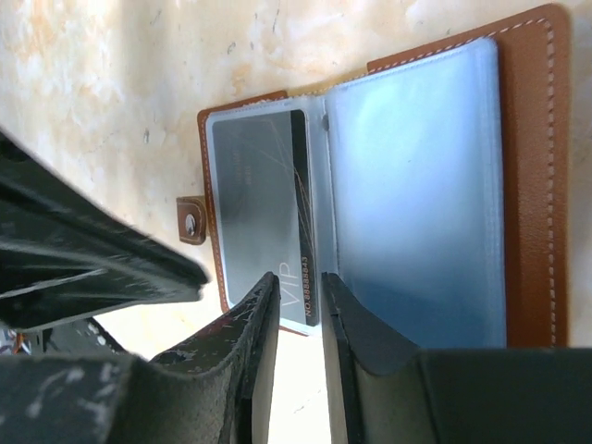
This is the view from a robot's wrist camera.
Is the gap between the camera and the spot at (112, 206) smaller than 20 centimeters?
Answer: Nope
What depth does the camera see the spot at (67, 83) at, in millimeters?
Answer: 293 millimeters
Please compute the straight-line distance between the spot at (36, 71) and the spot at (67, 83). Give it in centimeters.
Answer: 5.6 centimeters
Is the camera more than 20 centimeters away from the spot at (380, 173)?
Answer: Nope
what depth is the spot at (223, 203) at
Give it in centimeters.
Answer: 18.2 centimeters
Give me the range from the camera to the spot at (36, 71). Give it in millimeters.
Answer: 324 millimeters
